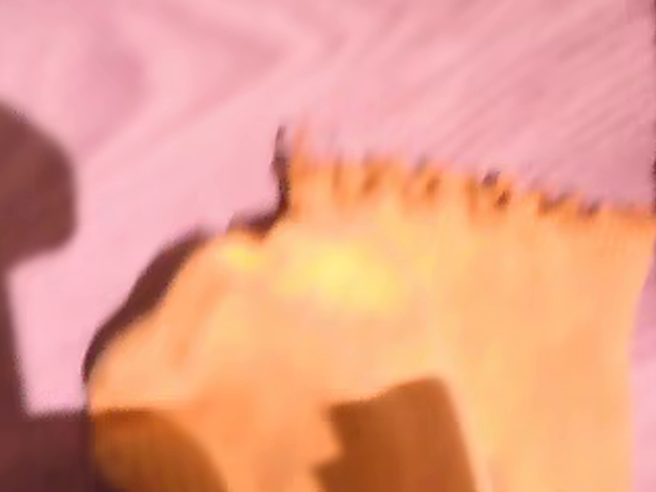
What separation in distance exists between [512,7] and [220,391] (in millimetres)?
125

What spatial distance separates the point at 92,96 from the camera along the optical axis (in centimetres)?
18.3

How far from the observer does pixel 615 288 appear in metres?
0.22

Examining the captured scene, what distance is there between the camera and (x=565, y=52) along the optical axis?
0.765ft

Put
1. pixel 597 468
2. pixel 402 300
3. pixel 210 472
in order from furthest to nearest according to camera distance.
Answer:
pixel 597 468 > pixel 402 300 > pixel 210 472

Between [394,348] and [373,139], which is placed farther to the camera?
[373,139]

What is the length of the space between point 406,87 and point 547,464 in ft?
0.29

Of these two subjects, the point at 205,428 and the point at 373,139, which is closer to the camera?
the point at 205,428

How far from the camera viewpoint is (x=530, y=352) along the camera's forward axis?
203mm

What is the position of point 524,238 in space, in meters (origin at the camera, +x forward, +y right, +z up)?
(0.208, 0.043, 0.001)

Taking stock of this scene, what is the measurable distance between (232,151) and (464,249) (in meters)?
0.05

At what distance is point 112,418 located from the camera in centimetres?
15.5

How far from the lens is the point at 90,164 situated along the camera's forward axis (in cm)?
17.9

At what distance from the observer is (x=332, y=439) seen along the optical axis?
16.3 cm

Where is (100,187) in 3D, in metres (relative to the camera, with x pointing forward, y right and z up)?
(0.179, -0.043, 0.011)

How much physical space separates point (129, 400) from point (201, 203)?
47 millimetres

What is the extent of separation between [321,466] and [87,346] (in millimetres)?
48

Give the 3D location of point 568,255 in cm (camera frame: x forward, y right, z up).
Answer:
(21.3, 5.4, -0.2)

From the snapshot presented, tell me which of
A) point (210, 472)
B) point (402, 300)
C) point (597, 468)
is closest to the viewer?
point (210, 472)

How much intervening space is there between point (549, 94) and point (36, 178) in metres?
0.12

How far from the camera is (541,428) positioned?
19.9 centimetres

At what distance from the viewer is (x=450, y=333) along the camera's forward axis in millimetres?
190
